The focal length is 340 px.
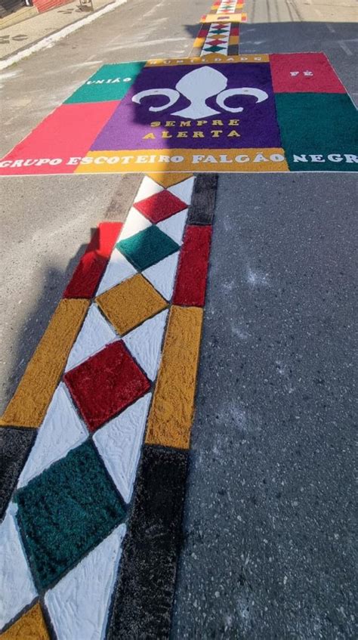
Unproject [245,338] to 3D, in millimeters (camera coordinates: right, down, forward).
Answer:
(450, 127, 2287)

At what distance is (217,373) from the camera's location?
2.13 m

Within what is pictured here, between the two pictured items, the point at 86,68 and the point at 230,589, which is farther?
the point at 86,68

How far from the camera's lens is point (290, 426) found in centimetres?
188

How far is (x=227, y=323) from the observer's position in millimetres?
2391

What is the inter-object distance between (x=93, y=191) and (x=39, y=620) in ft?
11.7

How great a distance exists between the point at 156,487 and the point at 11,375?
3.94ft

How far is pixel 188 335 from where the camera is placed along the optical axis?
233 centimetres

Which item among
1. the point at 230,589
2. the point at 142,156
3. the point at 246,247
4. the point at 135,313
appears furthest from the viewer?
the point at 142,156

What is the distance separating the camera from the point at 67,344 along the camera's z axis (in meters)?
2.34

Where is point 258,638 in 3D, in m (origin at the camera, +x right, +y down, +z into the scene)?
(0.31, 1.24, 1.33)

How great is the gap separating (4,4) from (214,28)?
24.2 ft

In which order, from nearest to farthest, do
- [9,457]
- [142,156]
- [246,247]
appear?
[9,457] → [246,247] → [142,156]

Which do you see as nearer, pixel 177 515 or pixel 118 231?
pixel 177 515

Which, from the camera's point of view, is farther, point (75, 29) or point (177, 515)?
point (75, 29)

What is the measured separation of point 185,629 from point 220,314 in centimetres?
170

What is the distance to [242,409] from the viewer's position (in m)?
1.96

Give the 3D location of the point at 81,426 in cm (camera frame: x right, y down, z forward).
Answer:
(-56, 61, 193)

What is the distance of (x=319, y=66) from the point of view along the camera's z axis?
21.1ft

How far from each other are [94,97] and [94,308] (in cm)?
506

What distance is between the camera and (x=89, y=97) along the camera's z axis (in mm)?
5902

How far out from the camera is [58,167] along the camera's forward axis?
417 cm

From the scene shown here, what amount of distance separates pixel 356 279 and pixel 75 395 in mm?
2205
